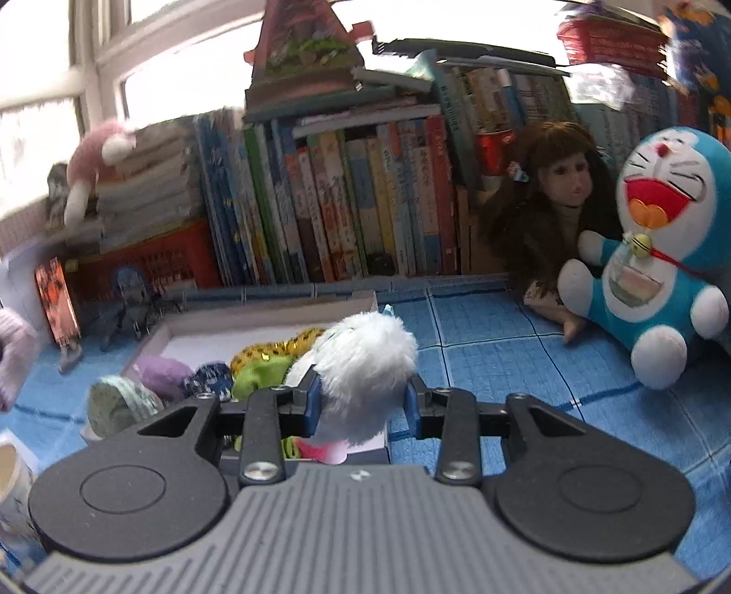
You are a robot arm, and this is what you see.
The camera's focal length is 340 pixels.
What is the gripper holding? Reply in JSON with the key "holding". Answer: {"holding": "white fluffy object"}
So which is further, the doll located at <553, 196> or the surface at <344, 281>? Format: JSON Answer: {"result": "surface at <344, 281>"}
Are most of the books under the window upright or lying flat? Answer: Most of the books are standing upright.
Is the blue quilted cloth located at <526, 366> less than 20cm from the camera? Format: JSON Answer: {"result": false}
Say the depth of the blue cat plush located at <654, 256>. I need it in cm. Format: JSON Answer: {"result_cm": 22.7}
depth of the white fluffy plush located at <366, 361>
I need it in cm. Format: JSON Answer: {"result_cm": 12.5}
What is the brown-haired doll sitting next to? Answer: The brown-haired doll is sitting next to a blue and white cat plush.
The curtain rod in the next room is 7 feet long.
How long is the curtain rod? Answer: The curtain rod is 7 feet long.
